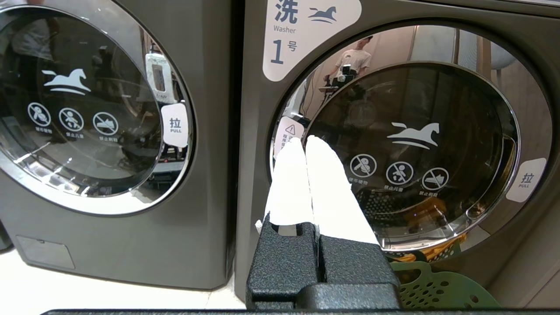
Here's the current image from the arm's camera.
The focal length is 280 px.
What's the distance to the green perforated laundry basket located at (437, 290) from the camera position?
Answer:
Around 28.1 inches
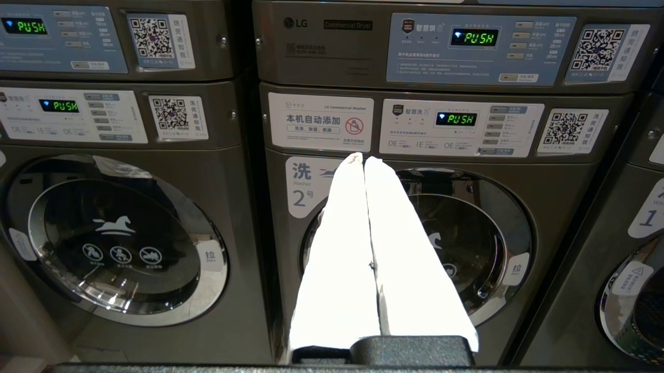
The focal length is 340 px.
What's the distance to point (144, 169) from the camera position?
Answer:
Around 27.5 inches
